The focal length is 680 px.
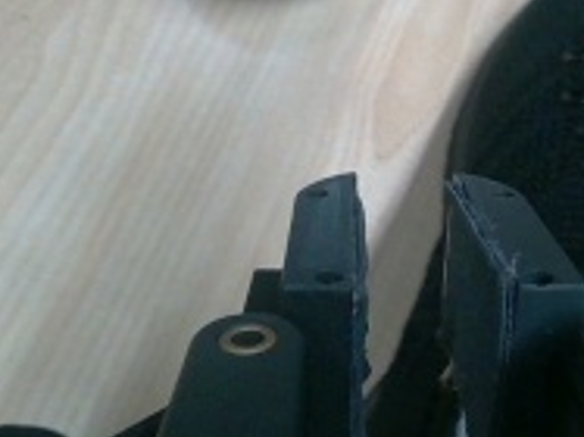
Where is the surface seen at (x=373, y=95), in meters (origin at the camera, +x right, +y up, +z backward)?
(0.031, 0.046, -0.251)

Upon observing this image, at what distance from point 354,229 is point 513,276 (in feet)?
0.079

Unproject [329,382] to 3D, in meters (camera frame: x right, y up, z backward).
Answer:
(0.005, -0.020, -0.081)

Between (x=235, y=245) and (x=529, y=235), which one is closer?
(x=529, y=235)

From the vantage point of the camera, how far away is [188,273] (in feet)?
0.743

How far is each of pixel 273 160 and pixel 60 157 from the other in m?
0.073

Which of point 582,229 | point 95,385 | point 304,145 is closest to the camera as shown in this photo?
point 582,229

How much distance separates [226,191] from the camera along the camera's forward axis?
237mm

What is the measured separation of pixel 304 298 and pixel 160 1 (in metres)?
0.213

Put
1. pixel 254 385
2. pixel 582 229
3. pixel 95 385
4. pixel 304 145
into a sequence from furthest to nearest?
1. pixel 304 145
2. pixel 95 385
3. pixel 582 229
4. pixel 254 385

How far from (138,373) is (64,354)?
2.4 centimetres

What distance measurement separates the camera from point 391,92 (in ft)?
0.825

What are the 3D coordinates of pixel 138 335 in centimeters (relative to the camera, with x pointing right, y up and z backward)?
(-4.8, -3.7, -21.9)

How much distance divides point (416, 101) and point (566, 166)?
0.109 metres

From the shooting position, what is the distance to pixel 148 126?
9.66 inches

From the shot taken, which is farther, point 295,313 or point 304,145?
point 304,145

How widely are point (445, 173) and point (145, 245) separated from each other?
10.7 centimetres

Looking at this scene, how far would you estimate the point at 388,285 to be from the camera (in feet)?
0.738

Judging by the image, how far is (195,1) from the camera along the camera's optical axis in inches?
10.42

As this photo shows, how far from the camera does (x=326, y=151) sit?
9.55 inches

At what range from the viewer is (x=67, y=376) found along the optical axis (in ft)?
0.705

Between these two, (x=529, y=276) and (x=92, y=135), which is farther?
(x=92, y=135)

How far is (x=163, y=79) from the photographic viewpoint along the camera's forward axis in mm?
252
